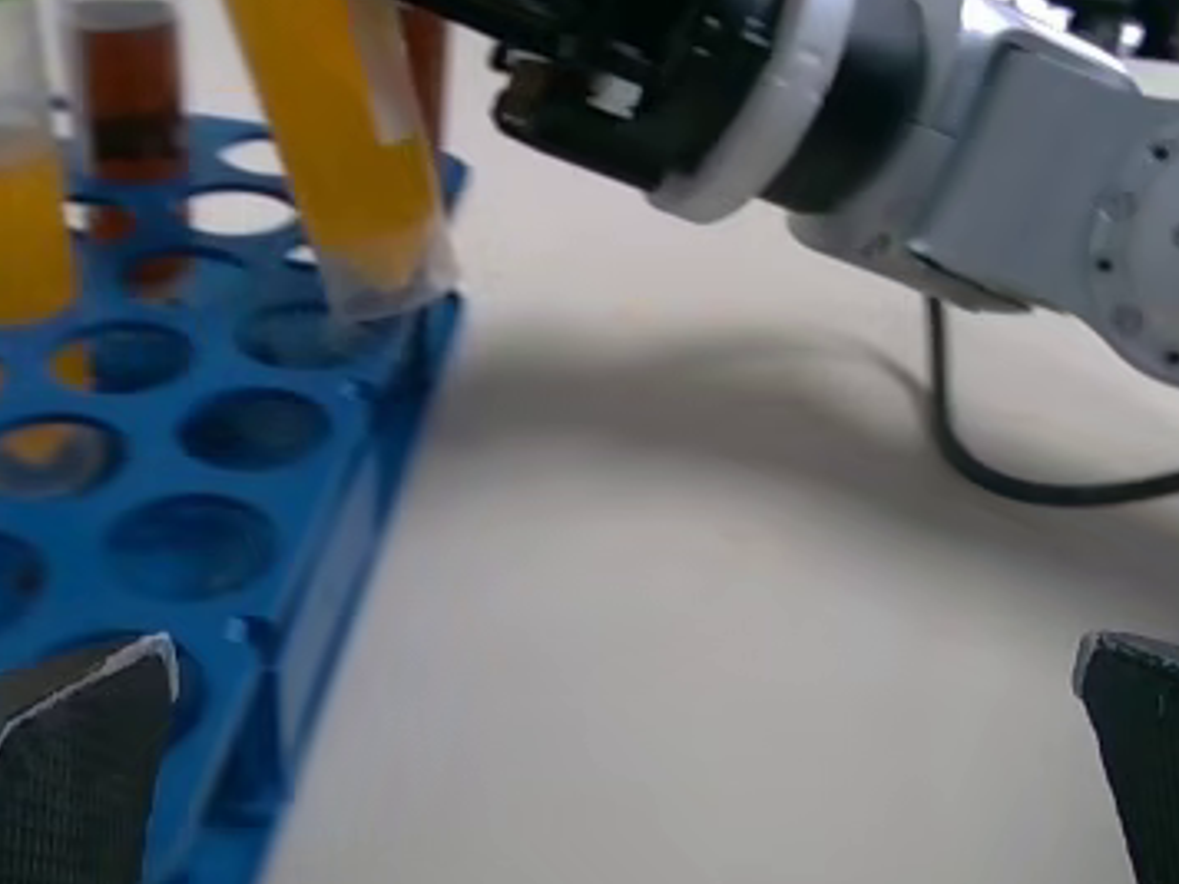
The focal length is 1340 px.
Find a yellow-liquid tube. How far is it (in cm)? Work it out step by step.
Pixel: (356, 150)
Edge pixels: (258, 90), (400, 43)
Size in the image = sqrt((400 - 258)^2 + (90 - 43)^2) = 150 px
Physical size: about 2.6 cm
Distance from the camera = focal length * physical size / size in the image = 1340 * 2.6 / 150 = 23.2 cm
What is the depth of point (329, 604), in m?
0.238
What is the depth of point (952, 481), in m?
0.315
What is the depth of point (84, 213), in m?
0.305
